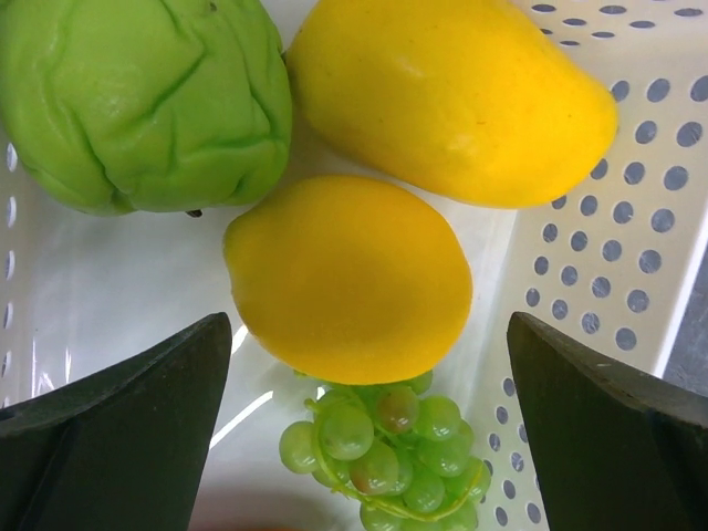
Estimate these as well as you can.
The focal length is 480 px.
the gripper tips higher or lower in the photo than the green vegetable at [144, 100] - Lower
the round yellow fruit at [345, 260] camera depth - 13.1 cm
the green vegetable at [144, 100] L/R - Left
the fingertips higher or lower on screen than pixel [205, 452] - Higher
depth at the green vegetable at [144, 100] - 9.4 cm
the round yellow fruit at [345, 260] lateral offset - Left: 0.6 cm
